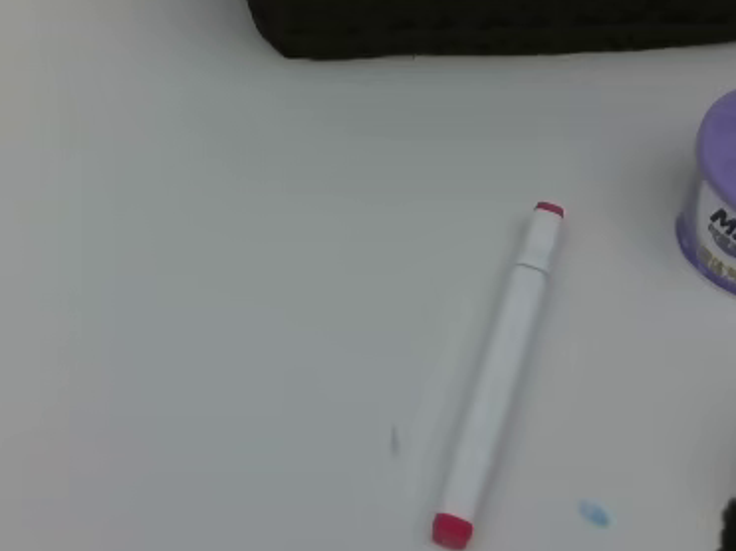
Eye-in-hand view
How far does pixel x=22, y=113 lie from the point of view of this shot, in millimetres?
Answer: About 539 millimetres from the camera.
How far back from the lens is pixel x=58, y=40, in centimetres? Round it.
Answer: Approximately 57 centimetres.
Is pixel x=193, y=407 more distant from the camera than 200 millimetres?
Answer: yes
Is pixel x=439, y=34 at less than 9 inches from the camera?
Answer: no
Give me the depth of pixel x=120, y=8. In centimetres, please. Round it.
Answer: About 59 centimetres.
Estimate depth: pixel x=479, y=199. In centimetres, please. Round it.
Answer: About 53 centimetres from the camera.
